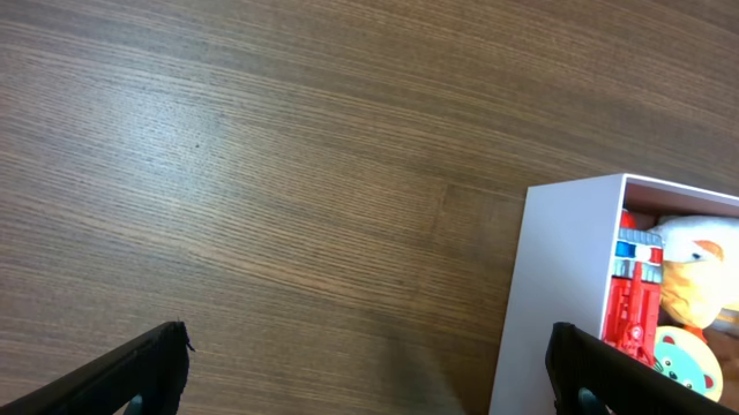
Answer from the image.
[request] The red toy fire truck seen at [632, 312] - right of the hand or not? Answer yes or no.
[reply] yes
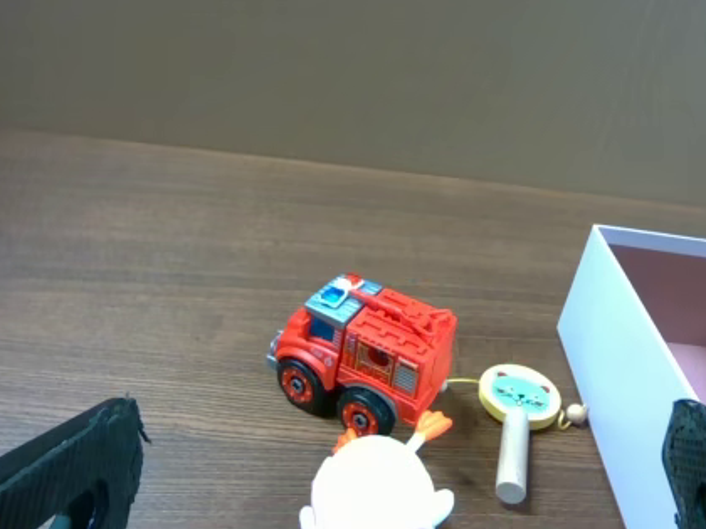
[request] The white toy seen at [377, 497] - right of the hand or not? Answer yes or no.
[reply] no
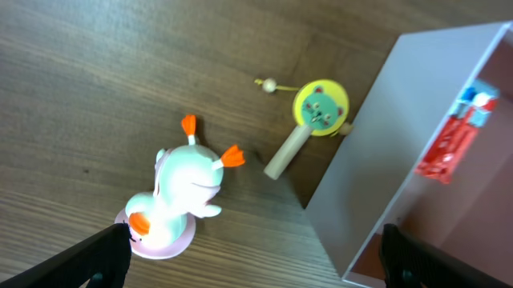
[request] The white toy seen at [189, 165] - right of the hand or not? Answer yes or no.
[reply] no
